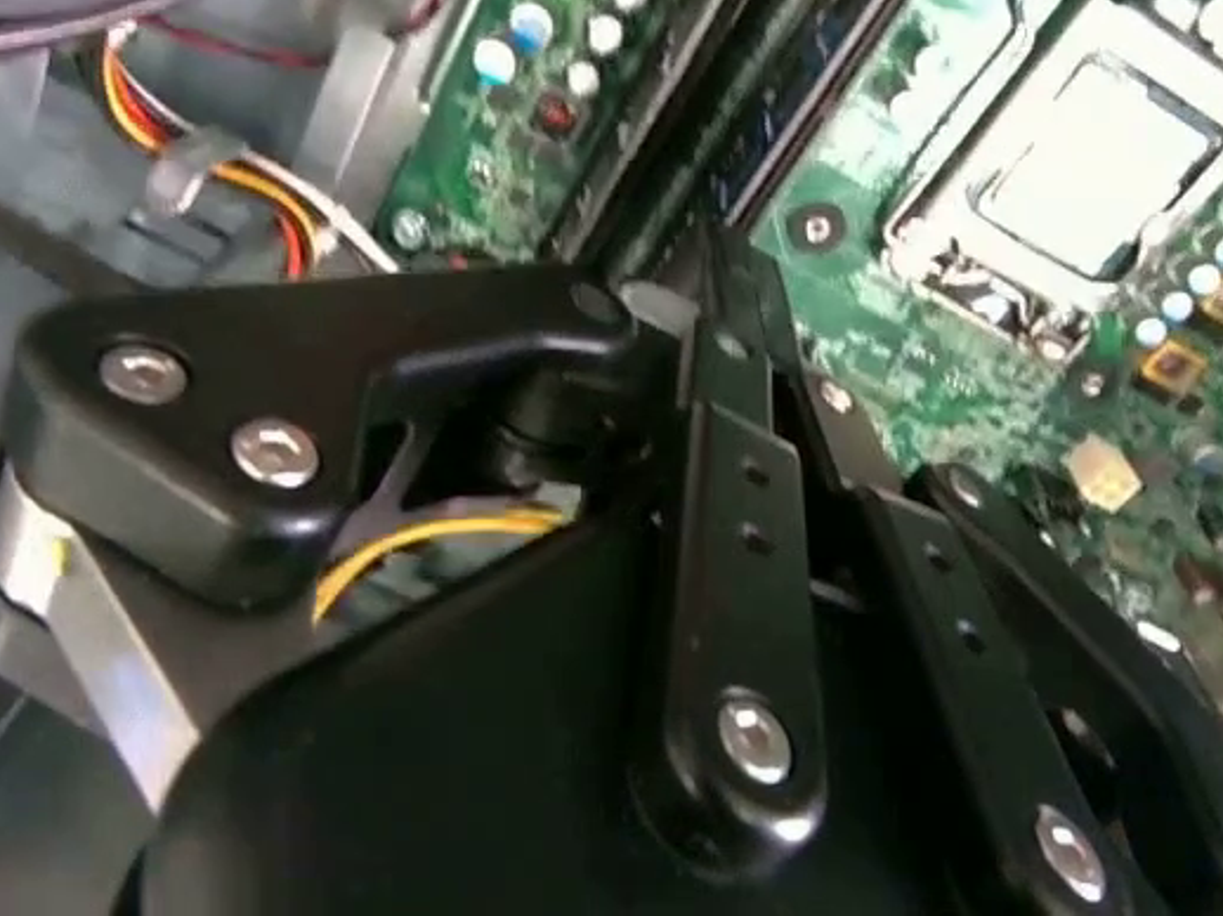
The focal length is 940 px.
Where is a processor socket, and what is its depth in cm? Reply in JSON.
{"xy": [1115, 131], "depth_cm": 17.7}
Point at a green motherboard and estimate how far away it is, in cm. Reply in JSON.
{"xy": [1089, 232], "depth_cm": 18.7}
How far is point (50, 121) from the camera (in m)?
0.152
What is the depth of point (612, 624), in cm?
7.8
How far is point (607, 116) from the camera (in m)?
0.177
